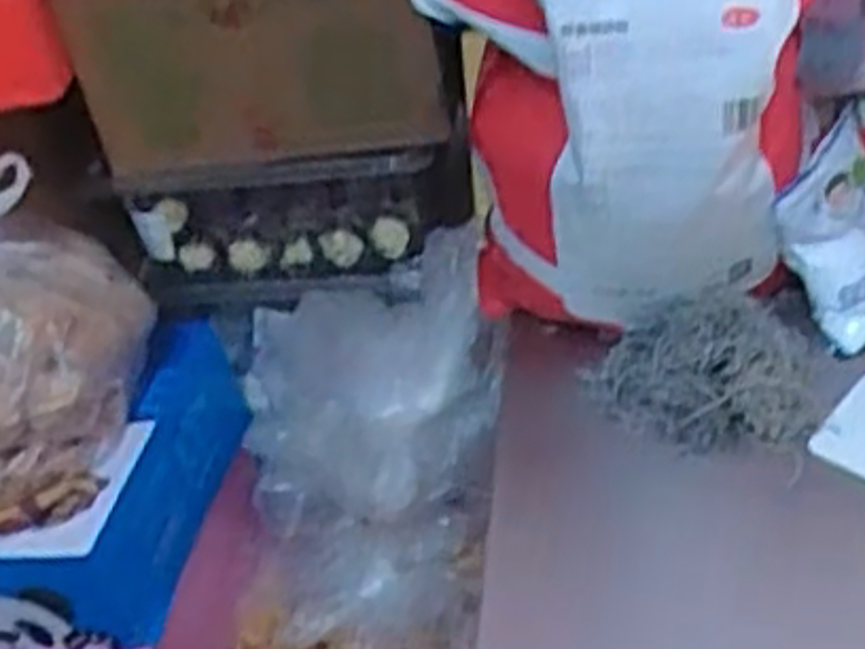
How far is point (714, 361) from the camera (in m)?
0.791
